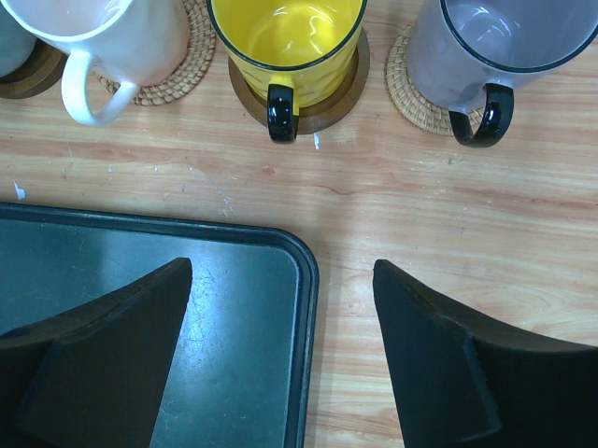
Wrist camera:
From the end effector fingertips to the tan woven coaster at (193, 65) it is 214mm.
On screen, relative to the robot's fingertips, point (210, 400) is lower.
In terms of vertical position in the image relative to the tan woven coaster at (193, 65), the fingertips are further down.
